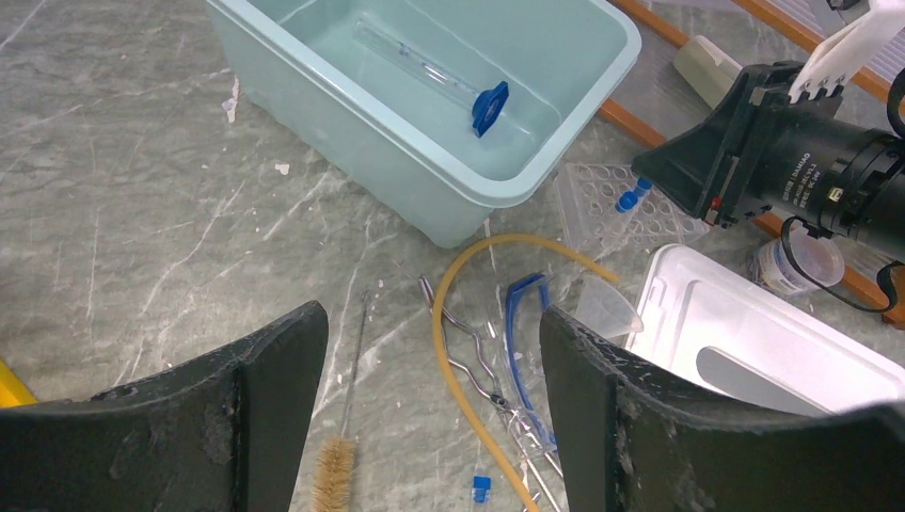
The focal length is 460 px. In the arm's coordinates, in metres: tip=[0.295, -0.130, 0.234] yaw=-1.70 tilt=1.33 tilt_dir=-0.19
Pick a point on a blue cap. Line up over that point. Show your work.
Blue cap: at (491, 98)
Spot straight below the gripper: (375, 402)
Offset right in the picture ≈ 0.080 m
Offset up in the picture ≈ 0.263 m
Picture right, in the arm's axes = (cos(yaw), sin(yaw)) = (cos(-1.70), sin(-1.70)) = (-0.129, -0.992)
Picture up, in the arm's axes = (-sin(yaw), cos(yaw)) = (0.992, -0.129)
Move = offset right × picture right + offset up × picture up = 0.080 × (-0.129, -0.992) + 0.263 × (0.992, -0.129) = (0.251, -0.113) m
New position = tip + move = (0.295, -0.130) + (0.251, -0.113) = (0.546, -0.243) m
Length of the move = √(0.251² + (-0.113)²) = 0.275 m
Lined up before moving (within 0.02 m)? 0.275 ≥ 0.02, so no
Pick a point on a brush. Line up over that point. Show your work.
Brush: at (331, 491)
Spot straight below the gripper: (375, 402)
Offset right in the picture ≈ -0.027 m
Offset up in the picture ≈ -0.060 m
Picture right, in the arm's axes = (cos(yaw), sin(yaw)) = (cos(-1.70), sin(-1.70)) = (-0.129, -0.992)
Picture up, in the arm's axes = (-sin(yaw), cos(yaw)) = (0.992, -0.129)
Move = offset right × picture right + offset up × picture up = -0.027 × (-0.129, -0.992) + (-0.060) × (0.992, -0.129) = (-0.056, 0.035) m
New position = tip + move = (0.295, -0.130) + (-0.056, 0.035) = (0.239, -0.095) m
Length of the move = √((-0.056)² + 0.035²) = 0.066 m
Lined up before moving (within 0.02 m)? 0.066 ≥ 0.02, so no
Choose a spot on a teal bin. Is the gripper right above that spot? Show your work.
Teal bin: at (557, 47)
Spot straight below the gripper: (375, 402)
Offset right in the picture ≈ 0.122 m
Offset up in the picture ≈ 0.281 m
Picture right, in the arm's axes = (cos(yaw), sin(yaw)) = (cos(-1.70), sin(-1.70)) = (-0.129, -0.992)
Picture up, in the arm's axes = (-sin(yaw), cos(yaw)) = (0.992, -0.129)
Move = offset right × picture right + offset up × picture up = 0.122 × (-0.129, -0.992) + 0.281 × (0.992, -0.129) = (0.263, -0.157) m
New position = tip + move = (0.295, -0.130) + (0.263, -0.157) = (0.558, -0.287) m
Length of the move = √(0.263² + (-0.157)²) = 0.306 m
Lined up (within 0.02 m)? 0.306 ≥ 0.02, so no
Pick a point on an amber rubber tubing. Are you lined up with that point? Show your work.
Amber rubber tubing: at (513, 237)
Spot straight below the gripper: (375, 402)
Offset right in the picture ≈ 0.114 m
Offset up in the picture ≈ 0.150 m
Picture right, in the arm's axes = (cos(yaw), sin(yaw)) = (cos(-1.70), sin(-1.70)) = (-0.129, -0.992)
Picture up, in the arm's axes = (-sin(yaw), cos(yaw)) = (0.992, -0.129)
Move = offset right × picture right + offset up × picture up = 0.114 × (-0.129, -0.992) + 0.150 × (0.992, -0.129) = (0.134, -0.132) m
New position = tip + move = (0.295, -0.130) + (0.134, -0.132) = (0.429, -0.262) m
Length of the move = √(0.134² + (-0.132)²) = 0.188 m
Lined up (within 0.02 m)? 0.188 ≥ 0.02, so no
